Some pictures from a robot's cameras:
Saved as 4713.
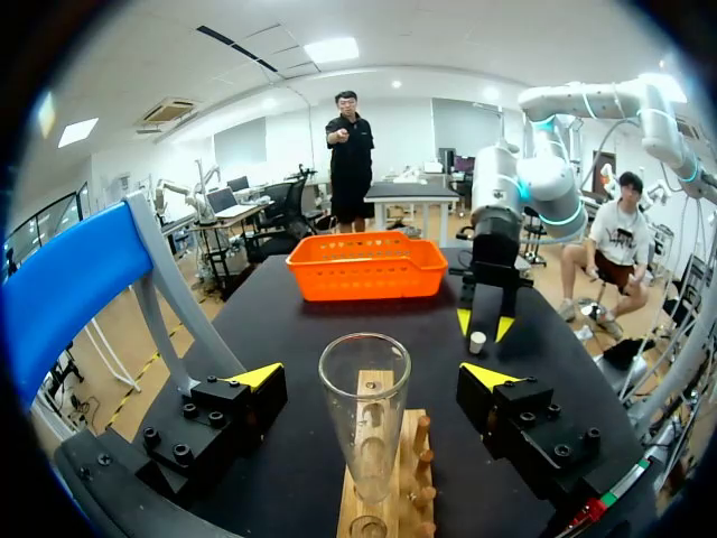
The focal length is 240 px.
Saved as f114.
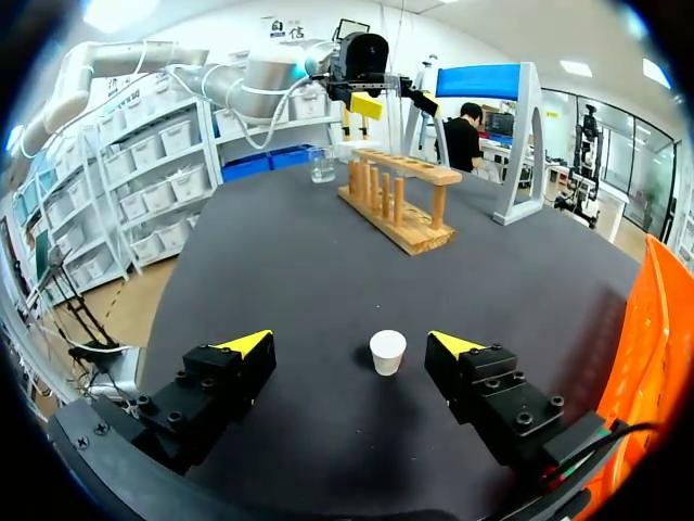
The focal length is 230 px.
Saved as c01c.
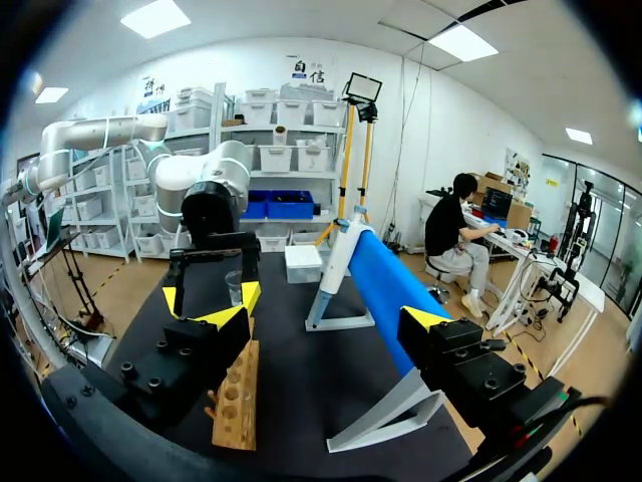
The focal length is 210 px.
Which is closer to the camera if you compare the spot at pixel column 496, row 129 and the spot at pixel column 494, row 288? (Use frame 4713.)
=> the spot at pixel column 494, row 288
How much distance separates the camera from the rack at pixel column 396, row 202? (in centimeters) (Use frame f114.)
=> 25.8 cm
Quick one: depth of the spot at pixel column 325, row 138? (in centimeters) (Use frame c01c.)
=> 159.2 cm
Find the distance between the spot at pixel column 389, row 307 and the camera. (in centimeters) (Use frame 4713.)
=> 42.4 cm
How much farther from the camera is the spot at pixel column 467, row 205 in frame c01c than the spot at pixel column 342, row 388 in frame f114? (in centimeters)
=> 165.2 cm
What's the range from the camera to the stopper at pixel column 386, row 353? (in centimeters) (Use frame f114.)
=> 12.1 cm
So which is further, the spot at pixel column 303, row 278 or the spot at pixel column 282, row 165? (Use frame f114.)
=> the spot at pixel column 282, row 165
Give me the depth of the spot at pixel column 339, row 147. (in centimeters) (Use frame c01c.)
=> 208.0 cm
